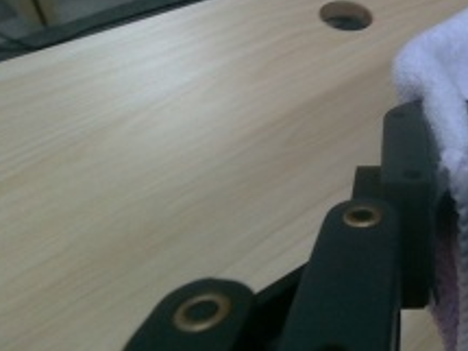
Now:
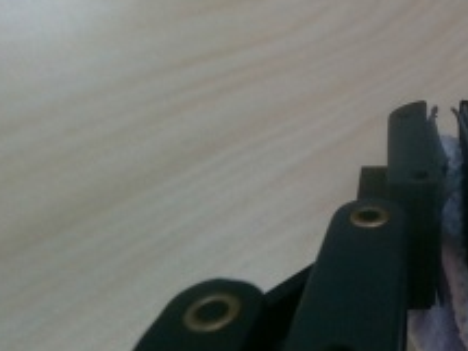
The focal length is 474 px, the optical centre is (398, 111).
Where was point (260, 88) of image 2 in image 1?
hidden
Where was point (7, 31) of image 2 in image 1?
[199, 186]
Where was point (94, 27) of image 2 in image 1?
[257, 170]
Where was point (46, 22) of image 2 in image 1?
[224, 173]
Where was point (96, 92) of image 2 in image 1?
[268, 231]
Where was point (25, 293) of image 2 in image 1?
out of view
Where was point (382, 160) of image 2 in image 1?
out of view
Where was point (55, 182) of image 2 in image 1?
hidden
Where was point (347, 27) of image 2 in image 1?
hidden
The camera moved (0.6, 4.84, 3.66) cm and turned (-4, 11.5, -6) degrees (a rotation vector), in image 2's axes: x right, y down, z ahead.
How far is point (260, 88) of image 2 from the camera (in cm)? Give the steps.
Same point in image 1: hidden, so can't triangulate
Estimated depth ≈ 25.7 cm
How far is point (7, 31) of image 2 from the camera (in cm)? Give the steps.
Same point in image 1: (199, 186)
Lens distortion: too large to triangulate
Estimated depth ≈ 22.0 cm
